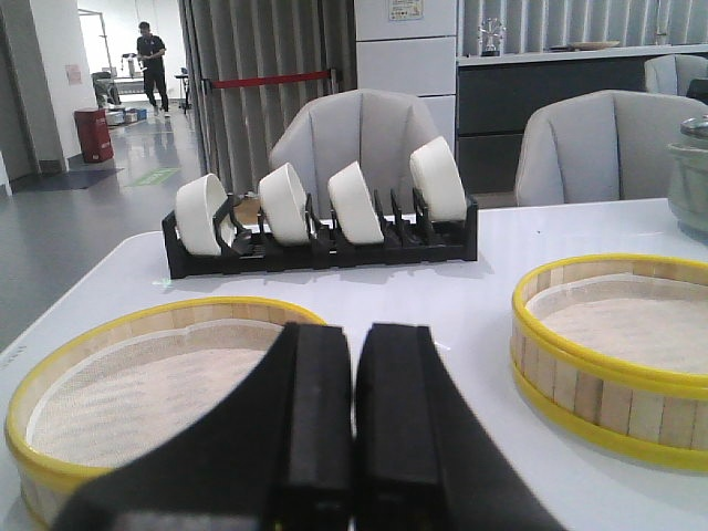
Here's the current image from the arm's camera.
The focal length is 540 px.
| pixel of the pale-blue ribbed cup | Not found. |
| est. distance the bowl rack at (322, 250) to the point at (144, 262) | 264 mm. |
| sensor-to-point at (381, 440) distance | 79 mm. |
